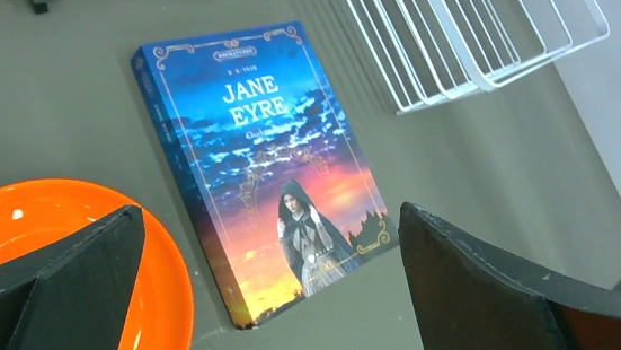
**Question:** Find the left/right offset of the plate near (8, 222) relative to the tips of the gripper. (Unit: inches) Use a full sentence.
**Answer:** With respect to the gripper tips, the lateral displacement of the plate near (8, 222) is 5.7 inches to the left.

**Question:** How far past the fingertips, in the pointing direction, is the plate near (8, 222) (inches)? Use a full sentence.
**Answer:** To be level with the plate near (8, 222), the gripper must still advance 1.8 inches.

